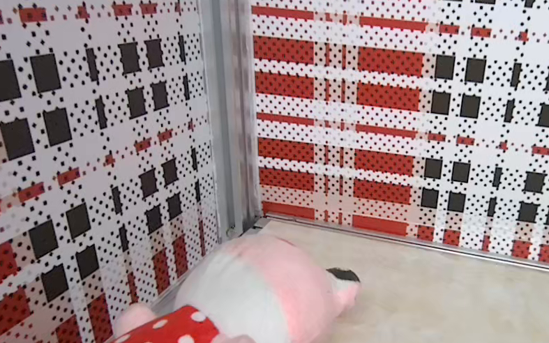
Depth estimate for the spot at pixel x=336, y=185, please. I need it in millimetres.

~549 millimetres

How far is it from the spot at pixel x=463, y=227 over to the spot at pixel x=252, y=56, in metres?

~0.290 metres

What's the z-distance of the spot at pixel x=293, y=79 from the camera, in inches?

~20.8 inches

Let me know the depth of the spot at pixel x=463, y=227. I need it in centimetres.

~50.2 centimetres

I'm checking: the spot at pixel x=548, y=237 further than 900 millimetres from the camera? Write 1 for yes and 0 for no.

0

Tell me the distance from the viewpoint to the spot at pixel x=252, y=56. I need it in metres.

~0.535 metres

